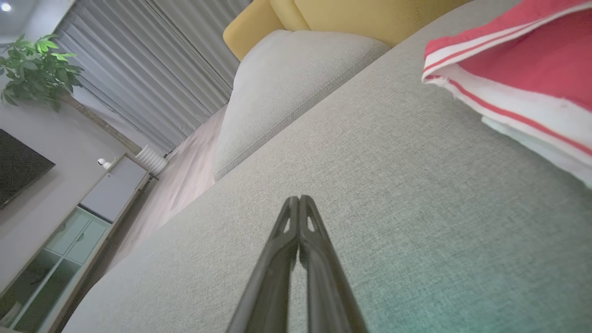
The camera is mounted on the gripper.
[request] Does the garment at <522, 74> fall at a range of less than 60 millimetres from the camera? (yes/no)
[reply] No.
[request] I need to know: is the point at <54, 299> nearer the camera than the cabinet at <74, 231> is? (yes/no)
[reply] Yes.
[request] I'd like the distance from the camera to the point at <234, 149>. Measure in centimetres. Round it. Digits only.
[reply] 59
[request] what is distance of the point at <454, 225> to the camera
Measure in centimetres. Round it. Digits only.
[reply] 13
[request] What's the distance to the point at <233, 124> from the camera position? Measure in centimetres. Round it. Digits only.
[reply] 69
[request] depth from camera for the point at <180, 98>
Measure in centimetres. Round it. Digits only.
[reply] 328
